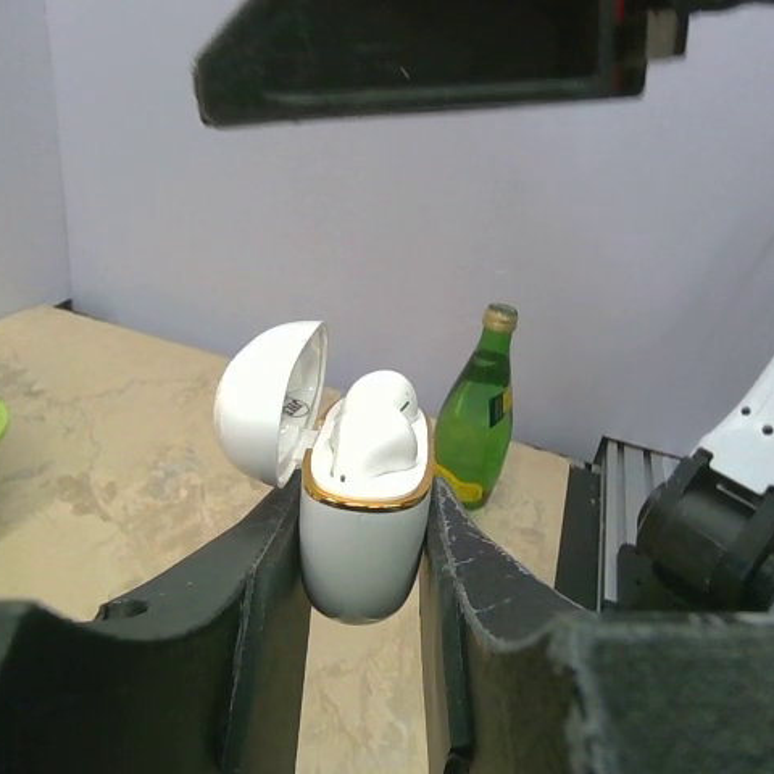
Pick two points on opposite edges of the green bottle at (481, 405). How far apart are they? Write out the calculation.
Physical size ≈ 5.8 cm
Edges: (446, 396), (512, 413)
Size in pixels = sqrt((512 - 446)^2 + (413 - 396)^2) = 68 px
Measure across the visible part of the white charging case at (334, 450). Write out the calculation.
Physical size ≈ 5.4 cm
Edges: (266, 332), (412, 585)
Size in pixels = sqrt((412 - 266)^2 + (585 - 332)^2) = 292 px
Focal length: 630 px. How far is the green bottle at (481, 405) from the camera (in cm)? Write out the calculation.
Depth = focal length * physical size / size in pixels = 630 * 5.8 / 68 = 53.7 cm
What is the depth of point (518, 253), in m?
0.661
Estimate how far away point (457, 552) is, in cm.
9.7
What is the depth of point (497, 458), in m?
0.552
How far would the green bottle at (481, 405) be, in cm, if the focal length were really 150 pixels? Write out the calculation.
Depth = focal length * physical size / size in pixels = 150 * 5.8 / 68 = 12.8 cm
